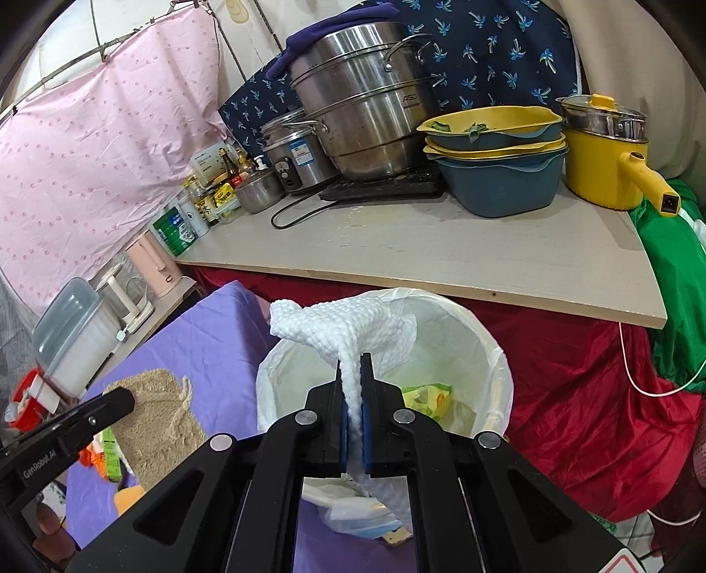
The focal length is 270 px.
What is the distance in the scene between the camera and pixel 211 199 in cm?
102.4

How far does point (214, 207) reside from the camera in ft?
3.411

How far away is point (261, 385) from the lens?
0.913ft

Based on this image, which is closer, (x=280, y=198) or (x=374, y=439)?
(x=374, y=439)

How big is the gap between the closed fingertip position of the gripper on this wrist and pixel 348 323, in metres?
0.033

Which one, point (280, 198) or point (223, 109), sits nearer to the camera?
point (280, 198)

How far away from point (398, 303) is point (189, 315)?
502 mm

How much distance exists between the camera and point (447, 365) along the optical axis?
346mm

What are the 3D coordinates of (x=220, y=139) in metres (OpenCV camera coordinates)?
(-0.683, -0.798, 1.102)

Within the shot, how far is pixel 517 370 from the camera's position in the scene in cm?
46.5

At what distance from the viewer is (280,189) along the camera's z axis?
859mm

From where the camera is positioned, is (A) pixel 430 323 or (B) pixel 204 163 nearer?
(A) pixel 430 323

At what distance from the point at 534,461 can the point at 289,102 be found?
1.383 meters

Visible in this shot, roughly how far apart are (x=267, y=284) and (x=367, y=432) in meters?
0.650

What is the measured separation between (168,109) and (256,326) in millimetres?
1134

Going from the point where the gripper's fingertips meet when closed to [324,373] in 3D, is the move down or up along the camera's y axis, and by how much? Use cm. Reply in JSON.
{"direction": "down", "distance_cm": 6.9}

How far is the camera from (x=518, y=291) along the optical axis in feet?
0.803

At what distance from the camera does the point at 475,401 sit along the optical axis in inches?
10.84

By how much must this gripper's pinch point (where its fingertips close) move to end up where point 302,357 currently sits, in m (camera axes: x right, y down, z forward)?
(-0.066, 0.039, 0.200)

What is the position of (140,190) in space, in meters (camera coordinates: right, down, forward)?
(-0.911, -0.452, 0.831)

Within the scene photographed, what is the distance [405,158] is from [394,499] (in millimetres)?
525

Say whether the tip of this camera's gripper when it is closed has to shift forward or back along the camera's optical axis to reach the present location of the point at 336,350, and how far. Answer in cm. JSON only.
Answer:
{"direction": "back", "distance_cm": 2.8}

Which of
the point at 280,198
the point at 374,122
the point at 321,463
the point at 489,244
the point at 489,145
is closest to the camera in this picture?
the point at 321,463

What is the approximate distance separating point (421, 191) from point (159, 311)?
34.58 inches

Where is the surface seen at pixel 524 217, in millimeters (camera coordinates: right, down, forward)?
(249, -117, 334)

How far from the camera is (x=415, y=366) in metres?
0.386

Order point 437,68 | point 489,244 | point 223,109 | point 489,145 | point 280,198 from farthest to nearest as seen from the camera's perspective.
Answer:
point 223,109 → point 280,198 → point 437,68 → point 489,244 → point 489,145
